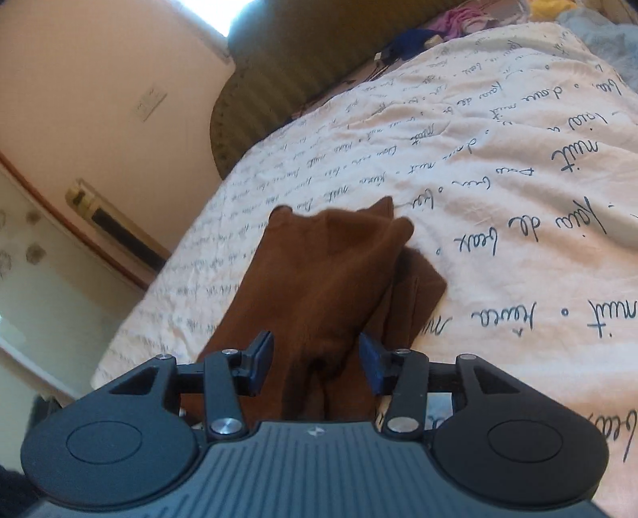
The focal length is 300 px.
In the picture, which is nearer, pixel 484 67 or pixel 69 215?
pixel 484 67

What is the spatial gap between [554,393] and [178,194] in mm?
1436

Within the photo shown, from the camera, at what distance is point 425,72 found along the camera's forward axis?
1.464ft

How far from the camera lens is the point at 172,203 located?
4.158 feet

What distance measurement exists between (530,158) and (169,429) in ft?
0.88

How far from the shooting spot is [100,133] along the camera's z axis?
1.03 metres

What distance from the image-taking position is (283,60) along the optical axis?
107.9cm

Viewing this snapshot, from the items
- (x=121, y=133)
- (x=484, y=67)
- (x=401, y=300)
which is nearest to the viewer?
(x=401, y=300)

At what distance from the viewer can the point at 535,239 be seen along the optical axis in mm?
155

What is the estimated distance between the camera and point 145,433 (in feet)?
0.16

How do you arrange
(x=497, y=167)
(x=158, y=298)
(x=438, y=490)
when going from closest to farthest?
(x=438, y=490) < (x=497, y=167) < (x=158, y=298)

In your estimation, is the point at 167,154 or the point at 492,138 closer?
the point at 492,138

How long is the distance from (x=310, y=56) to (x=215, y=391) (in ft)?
4.50

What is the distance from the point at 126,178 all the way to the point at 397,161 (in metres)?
1.30

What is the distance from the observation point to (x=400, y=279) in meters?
0.18

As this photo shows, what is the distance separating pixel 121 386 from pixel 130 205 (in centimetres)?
144.4

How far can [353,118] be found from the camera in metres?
0.53

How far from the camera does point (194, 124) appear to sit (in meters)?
1.15

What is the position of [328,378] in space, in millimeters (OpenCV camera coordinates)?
(6, 72, 171)

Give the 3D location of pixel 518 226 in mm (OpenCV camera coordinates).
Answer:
(135, -23, 170)

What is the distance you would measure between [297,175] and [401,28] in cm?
117.5

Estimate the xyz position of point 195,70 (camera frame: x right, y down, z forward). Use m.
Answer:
(-0.540, -0.835, 1.050)

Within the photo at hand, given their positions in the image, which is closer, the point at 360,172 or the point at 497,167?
the point at 497,167
